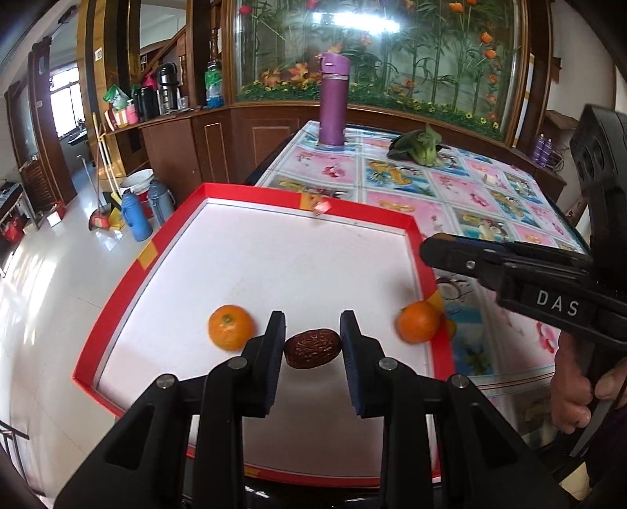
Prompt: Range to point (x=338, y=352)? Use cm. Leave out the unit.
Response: 11

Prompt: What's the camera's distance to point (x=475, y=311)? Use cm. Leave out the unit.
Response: 20

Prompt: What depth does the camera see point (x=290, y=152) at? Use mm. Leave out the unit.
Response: 431

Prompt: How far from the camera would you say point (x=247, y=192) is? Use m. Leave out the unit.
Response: 0.27

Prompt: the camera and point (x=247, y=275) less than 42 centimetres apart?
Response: Yes

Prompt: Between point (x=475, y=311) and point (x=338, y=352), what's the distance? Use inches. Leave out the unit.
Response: 7

